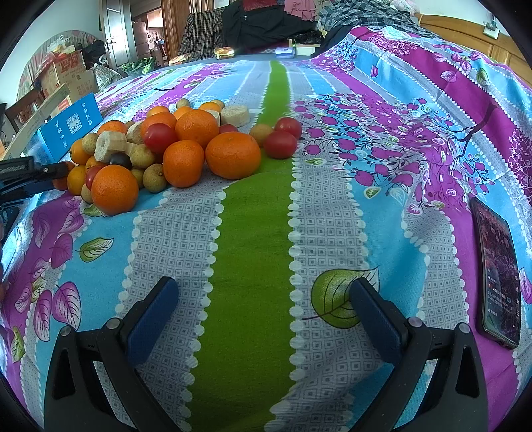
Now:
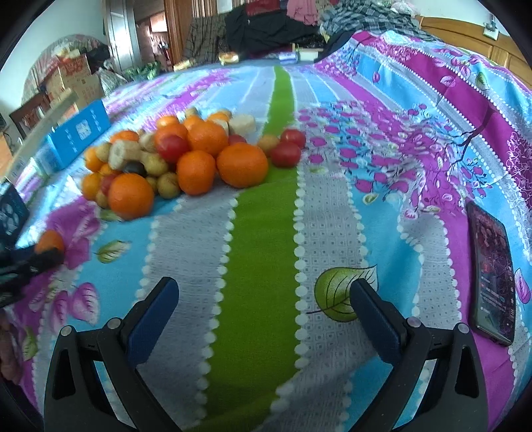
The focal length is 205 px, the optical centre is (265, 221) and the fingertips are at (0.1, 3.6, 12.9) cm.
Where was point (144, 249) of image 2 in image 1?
[127, 247]
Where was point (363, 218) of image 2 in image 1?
[364, 214]
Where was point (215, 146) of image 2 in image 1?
[205, 135]
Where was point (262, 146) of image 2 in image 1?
[256, 135]
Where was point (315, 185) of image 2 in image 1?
[312, 177]
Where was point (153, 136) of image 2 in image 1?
[140, 126]
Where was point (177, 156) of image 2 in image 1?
[164, 146]
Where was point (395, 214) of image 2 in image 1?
[398, 209]
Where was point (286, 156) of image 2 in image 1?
[280, 146]
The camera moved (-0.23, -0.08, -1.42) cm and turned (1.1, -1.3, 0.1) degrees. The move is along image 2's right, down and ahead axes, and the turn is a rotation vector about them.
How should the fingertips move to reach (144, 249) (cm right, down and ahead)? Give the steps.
In image 1: (127, 247)
Lens distortion: too large to triangulate
Estimated depth ≈ 13.4 cm
Right of the camera ≈ -9.1 cm
Down from the camera ≈ 2.1 cm
From the fingertips = (right, down, depth) − fingertips = (-9.1, 2.1, 13.4) − (0.1, 3.6, 12.9) = (-9.2, -1.5, 0.5) cm
Is that point where the fingertips would close? no
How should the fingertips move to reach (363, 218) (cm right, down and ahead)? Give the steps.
In image 1: (364, 214)
Lens distortion: small
Corrected for the turn = (364, 214) rotated by (-1.1, 1.3, -0.1) degrees = (370, 218)
Disparity in x = 370 − 363 = 7 px, too small to triangulate
Estimated depth ≈ 13.9 cm
Right of the camera ≈ 7.2 cm
Down from the camera ≈ -0.2 cm
From the fingertips = (right, down, depth) − fingertips = (7.2, -0.2, 13.9) − (0.1, 3.6, 12.9) = (7.1, -3.8, 1.0) cm
Is that point where the fingertips would close? no
